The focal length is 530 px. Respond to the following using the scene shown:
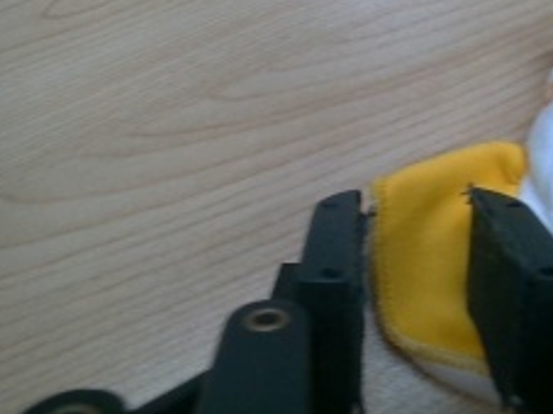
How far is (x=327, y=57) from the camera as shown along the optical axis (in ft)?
0.454

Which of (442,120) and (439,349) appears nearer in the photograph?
(439,349)

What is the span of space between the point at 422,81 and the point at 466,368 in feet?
0.242

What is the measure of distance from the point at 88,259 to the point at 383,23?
0.094 metres

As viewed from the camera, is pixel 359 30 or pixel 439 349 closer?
pixel 439 349

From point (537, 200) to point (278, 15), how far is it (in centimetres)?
9.0

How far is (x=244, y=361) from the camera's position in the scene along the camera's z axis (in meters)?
0.062

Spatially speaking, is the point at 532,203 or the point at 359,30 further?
the point at 359,30

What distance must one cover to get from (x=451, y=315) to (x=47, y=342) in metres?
0.081

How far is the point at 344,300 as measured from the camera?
0.071 metres

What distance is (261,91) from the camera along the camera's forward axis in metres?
0.136

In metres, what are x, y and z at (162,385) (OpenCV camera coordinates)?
(-0.022, 0.035, 0.108)

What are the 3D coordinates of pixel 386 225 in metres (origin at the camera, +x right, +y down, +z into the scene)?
(0.020, 0.003, 0.093)

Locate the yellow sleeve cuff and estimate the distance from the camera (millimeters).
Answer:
(429, 261), 91 millimeters

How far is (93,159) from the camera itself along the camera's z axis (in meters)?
0.134

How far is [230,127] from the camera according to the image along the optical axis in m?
0.133

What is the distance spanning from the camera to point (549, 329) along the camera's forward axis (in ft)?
0.220

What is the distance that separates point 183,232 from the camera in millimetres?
122
